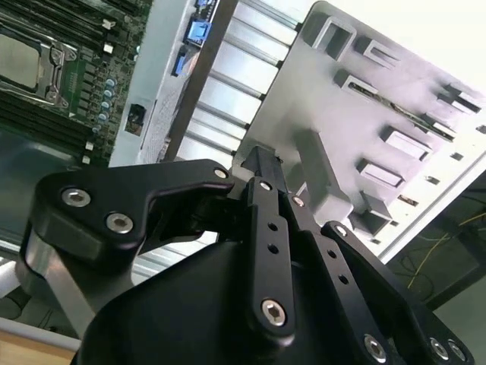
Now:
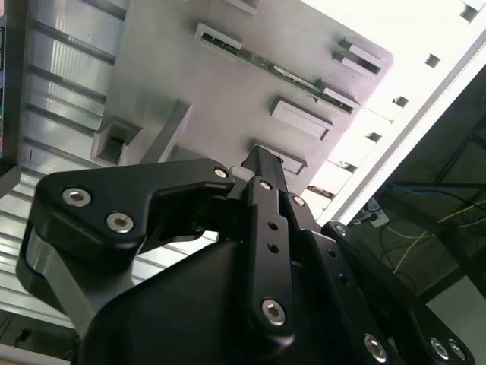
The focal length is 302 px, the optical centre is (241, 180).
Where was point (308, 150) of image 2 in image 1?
[406, 168]
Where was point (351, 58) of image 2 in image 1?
[458, 101]
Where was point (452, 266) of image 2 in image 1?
[471, 267]
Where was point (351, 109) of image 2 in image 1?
[453, 138]
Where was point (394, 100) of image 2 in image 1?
[477, 128]
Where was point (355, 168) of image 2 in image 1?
[437, 181]
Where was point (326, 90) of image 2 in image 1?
[435, 124]
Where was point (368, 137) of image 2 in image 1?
[452, 156]
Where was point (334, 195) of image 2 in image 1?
[417, 203]
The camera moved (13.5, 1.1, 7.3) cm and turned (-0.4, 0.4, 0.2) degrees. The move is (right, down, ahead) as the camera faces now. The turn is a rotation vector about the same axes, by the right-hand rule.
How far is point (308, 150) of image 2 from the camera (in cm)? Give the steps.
In image 1: (406, 168)
Lens distortion: small
With the camera's turn undone = (406, 168) rotated by (0.4, -0.4, -0.2) degrees = (403, 165)
Disparity in x = 403 - 308 = 95 px
Pixels from centre = 403 - 241 = 162 px
Depth = (focal length · move right - pixels from centre · move ahead) / disparity = (302 · 13.5 - 162 · 7.3) / 95 = (4077 - 1182.6) / 95 = 2894.4 / 95 = 30.5 cm
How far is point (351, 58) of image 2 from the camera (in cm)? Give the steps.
In image 1: (458, 101)
Lens distortion: small
With the camera's turn undone = (458, 101) rotated by (0.4, -0.4, -0.2) degrees = (455, 98)
Disparity in x = 455 - 351 = 104 px
Pixels from centre = 455 - 241 = 214 px
Depth = (focal length · move right - pixels from centre · move ahead) / disparity = (302 · 13.5 - 214 · 7.3) / 104 = (4077 - 1562.2) / 104 = 2514.8 / 104 = 24.2 cm
